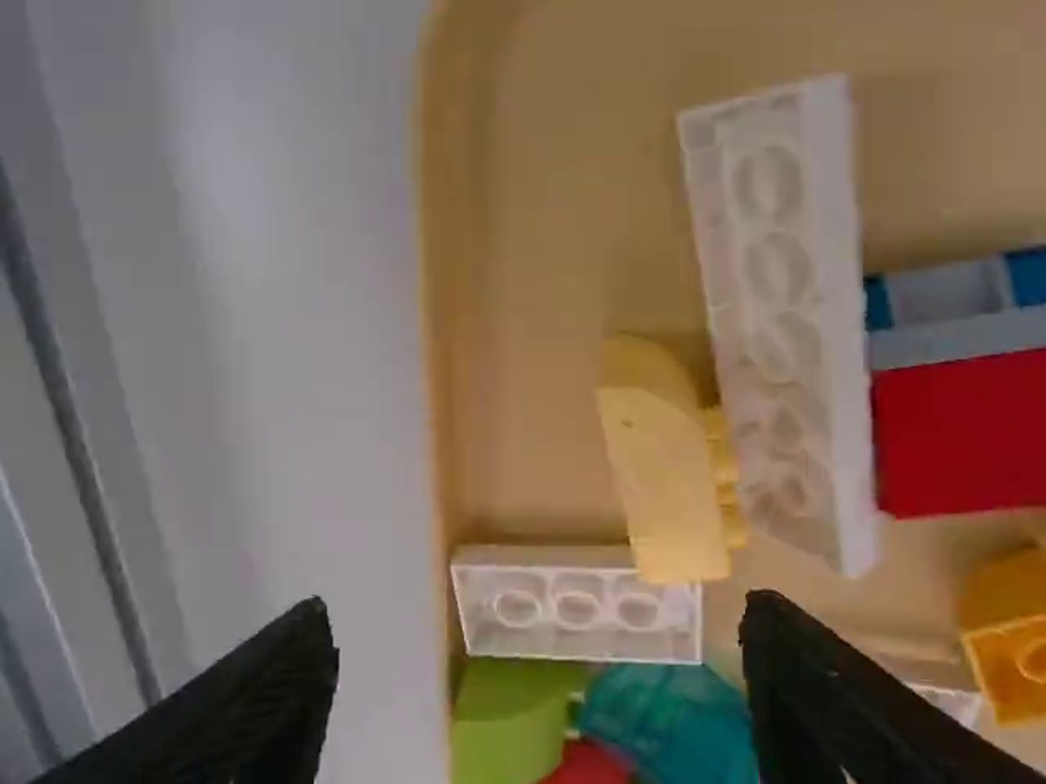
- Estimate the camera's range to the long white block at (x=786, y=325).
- 12.8cm
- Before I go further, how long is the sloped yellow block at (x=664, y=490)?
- 5.6cm
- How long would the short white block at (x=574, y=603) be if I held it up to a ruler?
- 6.6cm
